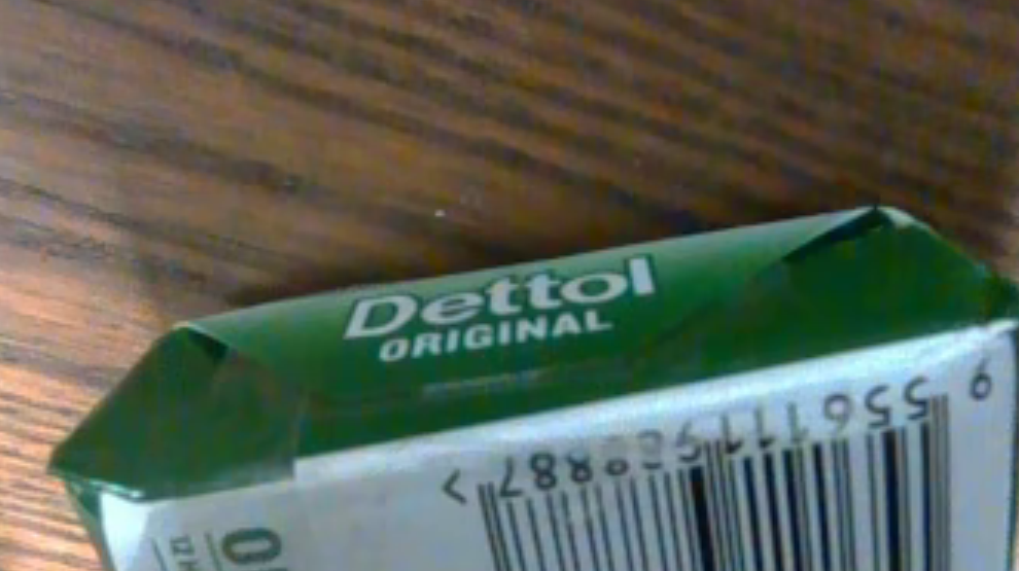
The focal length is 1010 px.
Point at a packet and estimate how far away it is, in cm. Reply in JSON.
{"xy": [551, 520], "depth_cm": 5.4}
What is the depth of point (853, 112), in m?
0.073
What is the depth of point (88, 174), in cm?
7.5
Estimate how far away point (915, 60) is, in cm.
7.1
